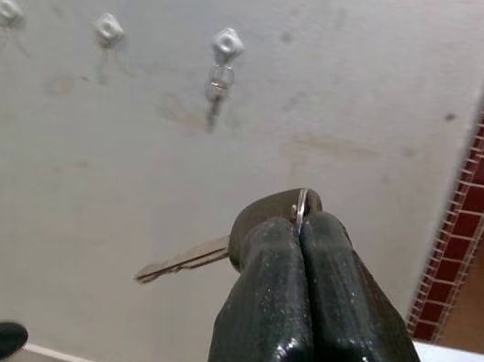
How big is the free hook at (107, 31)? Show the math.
True size ≈ 5.8 cm
Edges: (97, 18), (116, 43)
Size in pixels = √((116 − 97)² + (43 − 18)²) = 31 px
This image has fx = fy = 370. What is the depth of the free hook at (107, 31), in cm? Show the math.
Distance = focal length × true size ÷ size in pixels = 370 × 5.8 ÷ 31 = 69.2 cm
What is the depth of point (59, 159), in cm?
84.0
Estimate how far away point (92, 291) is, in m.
0.92
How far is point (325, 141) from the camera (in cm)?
68.9
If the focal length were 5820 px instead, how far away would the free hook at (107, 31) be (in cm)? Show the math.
Distance = focal length × true size ÷ size in pixels = 5820 × 5.8 ÷ 31 = 1088.9 cm
